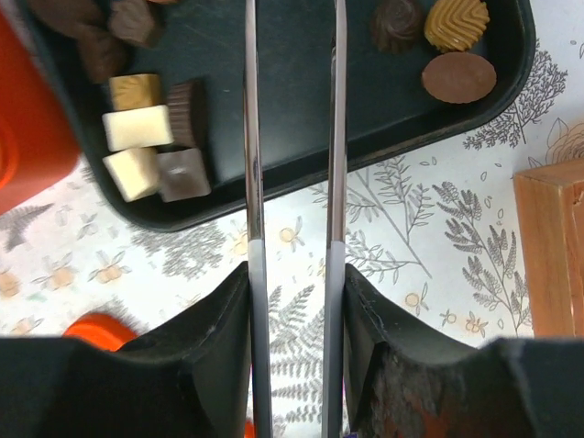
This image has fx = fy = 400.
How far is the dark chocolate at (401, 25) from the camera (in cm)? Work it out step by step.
Real span ~ 2.6 cm
Endpoints: (371, 25), (423, 25)
Span in pixels = 423 - 371 = 52 px
Depth = focal length * real span / span in pixels = 400 * 2.6 / 52 = 20.0 cm
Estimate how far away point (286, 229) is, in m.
0.244
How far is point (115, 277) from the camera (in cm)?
26.3
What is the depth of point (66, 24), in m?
0.209
